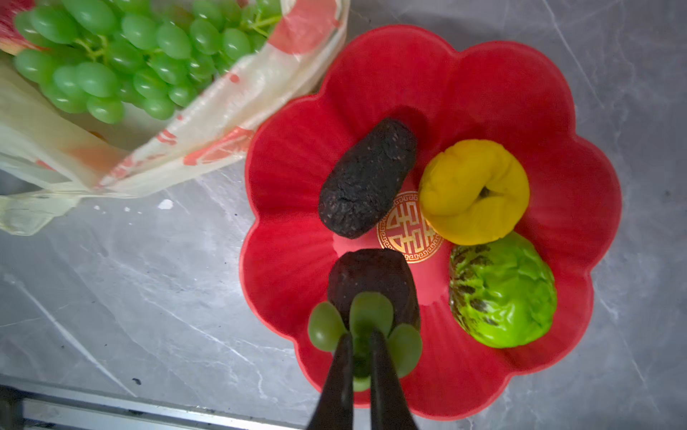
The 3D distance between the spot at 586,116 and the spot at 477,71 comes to 119 mm.
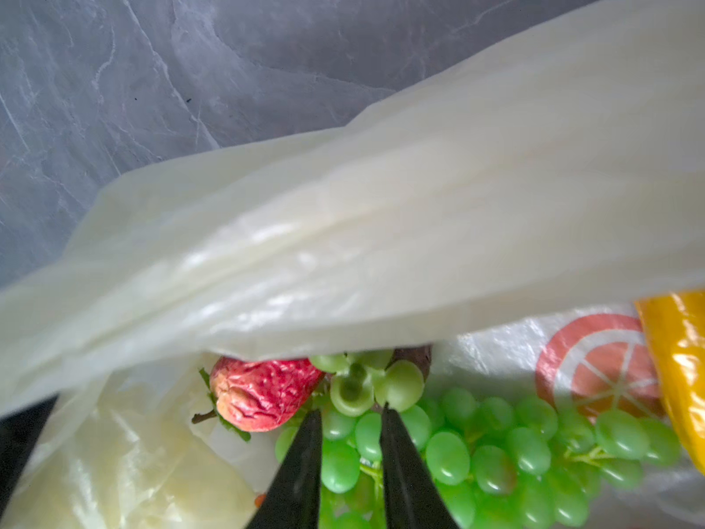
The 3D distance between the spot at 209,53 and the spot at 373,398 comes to 216 mm.
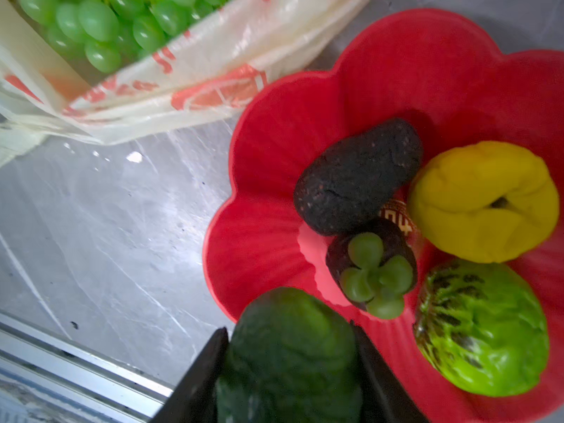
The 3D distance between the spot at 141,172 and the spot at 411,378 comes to 269 mm.
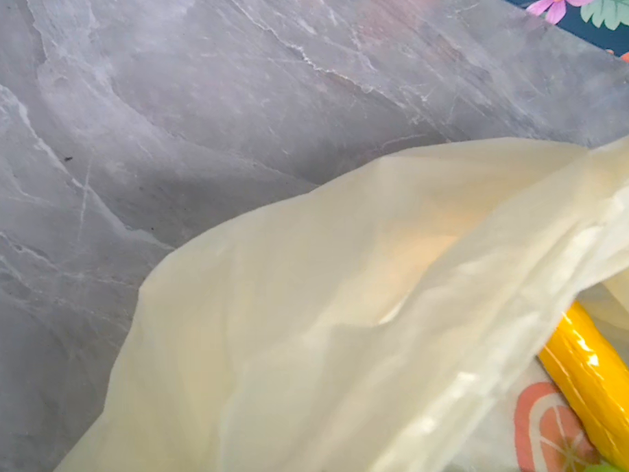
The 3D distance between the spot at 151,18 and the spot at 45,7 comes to 52 mm.
